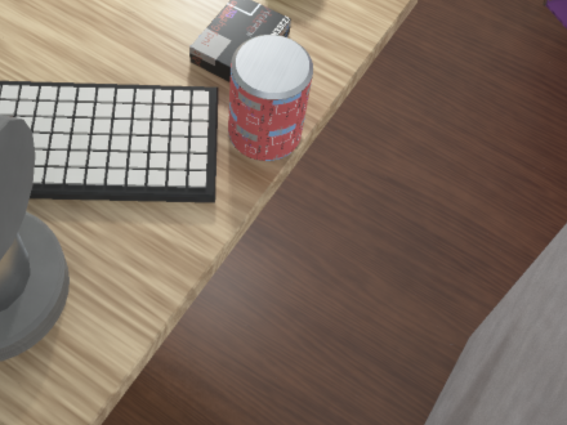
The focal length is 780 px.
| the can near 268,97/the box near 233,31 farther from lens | The box. |
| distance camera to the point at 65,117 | 75.1cm. |
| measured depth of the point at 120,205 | 72.6cm. |
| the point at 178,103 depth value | 76.7cm. |
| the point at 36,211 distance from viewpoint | 71.6cm. |
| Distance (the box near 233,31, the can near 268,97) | 16.9cm. |
